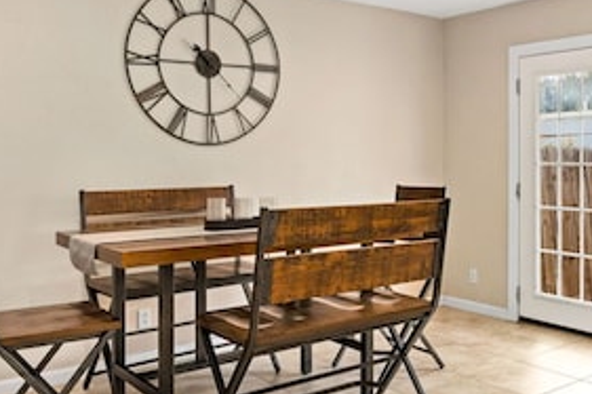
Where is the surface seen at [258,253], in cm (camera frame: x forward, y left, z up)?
(222, 11, -18)

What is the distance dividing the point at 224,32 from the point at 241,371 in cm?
241

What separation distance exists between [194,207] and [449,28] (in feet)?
8.37

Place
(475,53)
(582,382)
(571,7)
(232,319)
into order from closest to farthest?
(232,319) < (582,382) < (571,7) < (475,53)

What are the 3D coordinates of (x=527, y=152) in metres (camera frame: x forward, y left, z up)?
(4.55, -1.63, 0.31)

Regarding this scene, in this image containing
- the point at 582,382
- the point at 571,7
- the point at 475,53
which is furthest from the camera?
the point at 475,53

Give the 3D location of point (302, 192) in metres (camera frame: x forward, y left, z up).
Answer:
(4.55, -0.06, 0.03)

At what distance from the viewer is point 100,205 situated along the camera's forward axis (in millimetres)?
3701

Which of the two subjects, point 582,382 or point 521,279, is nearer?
point 582,382

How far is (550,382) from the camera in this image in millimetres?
3393

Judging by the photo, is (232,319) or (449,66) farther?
(449,66)

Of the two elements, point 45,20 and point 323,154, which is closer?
point 45,20

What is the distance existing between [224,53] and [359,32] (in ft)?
3.62

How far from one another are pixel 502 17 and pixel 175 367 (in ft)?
10.9

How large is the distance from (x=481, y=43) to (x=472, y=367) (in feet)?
8.00

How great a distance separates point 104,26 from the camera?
12.4 feet

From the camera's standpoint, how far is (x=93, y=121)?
149 inches

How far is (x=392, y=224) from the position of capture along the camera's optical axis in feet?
8.13

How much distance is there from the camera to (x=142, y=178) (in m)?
3.93

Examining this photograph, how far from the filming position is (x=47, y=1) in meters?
3.62

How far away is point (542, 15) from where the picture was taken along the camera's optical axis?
14.3 feet

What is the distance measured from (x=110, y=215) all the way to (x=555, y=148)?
2.81 m

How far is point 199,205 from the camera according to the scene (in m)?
3.94
